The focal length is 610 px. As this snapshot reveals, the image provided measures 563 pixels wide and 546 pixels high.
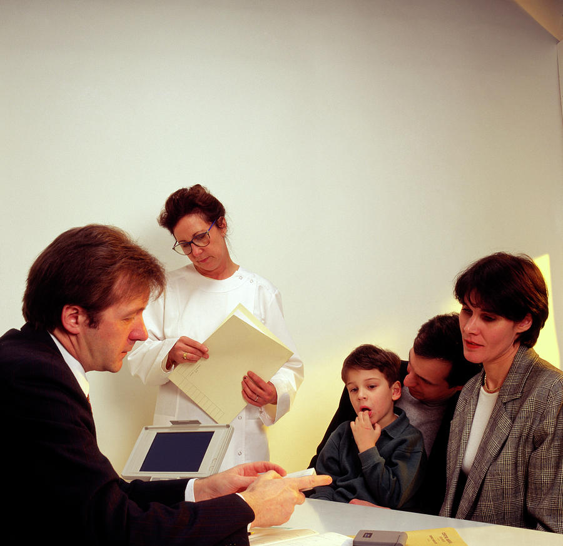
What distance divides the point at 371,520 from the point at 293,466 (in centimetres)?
197

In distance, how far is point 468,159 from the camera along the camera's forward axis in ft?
12.5

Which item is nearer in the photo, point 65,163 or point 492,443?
point 492,443

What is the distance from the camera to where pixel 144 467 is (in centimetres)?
169

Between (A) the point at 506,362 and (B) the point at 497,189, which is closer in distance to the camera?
(A) the point at 506,362

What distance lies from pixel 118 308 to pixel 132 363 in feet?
4.86

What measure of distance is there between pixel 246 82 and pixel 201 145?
482 millimetres

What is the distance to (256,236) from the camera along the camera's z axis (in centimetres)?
360

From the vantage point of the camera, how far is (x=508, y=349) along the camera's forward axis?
1.99 meters

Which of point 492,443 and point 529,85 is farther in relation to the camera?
point 529,85

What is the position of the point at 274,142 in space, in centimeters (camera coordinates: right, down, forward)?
(-4, -79, 367)

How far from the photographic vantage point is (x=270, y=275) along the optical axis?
3.60 meters

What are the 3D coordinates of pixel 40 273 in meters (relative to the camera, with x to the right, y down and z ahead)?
(-0.54, 0.00, 1.35)

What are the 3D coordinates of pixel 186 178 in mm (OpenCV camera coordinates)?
(-559, -553, 3562)

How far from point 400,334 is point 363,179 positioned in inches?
38.1

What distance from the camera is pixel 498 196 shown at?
3799 millimetres

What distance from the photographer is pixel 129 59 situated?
3537 mm

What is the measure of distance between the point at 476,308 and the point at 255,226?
1813 millimetres

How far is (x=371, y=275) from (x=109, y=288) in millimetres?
2504

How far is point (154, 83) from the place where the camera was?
3555mm

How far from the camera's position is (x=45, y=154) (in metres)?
3.41
